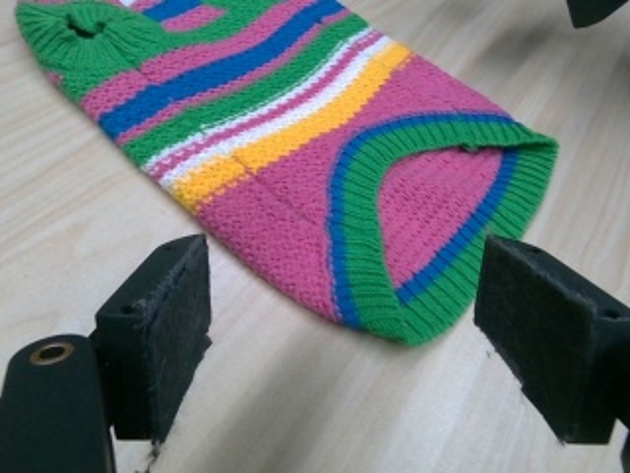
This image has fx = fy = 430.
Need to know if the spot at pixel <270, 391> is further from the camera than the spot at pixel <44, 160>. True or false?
false

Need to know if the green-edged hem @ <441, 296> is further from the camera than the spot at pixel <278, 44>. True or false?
false

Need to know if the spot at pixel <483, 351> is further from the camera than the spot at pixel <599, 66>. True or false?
false

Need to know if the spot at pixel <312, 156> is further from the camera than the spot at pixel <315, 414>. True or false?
true

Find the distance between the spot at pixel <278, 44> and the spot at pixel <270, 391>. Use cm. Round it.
18

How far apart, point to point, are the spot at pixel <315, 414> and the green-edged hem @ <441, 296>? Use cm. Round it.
7

